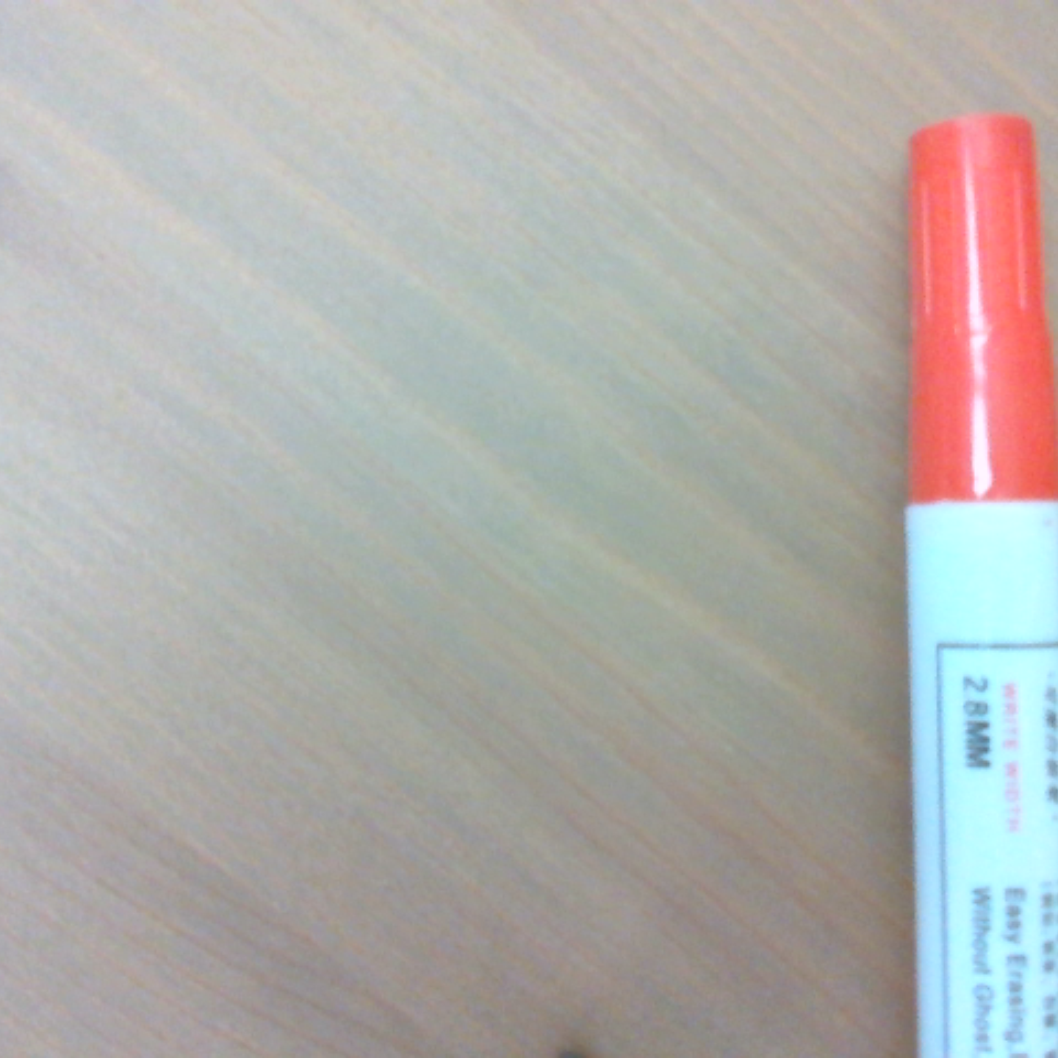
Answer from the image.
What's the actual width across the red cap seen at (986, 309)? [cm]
1.4 cm
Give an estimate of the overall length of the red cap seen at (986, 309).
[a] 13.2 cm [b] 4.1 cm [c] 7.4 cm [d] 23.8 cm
b
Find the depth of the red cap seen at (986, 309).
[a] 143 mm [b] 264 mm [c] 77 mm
a
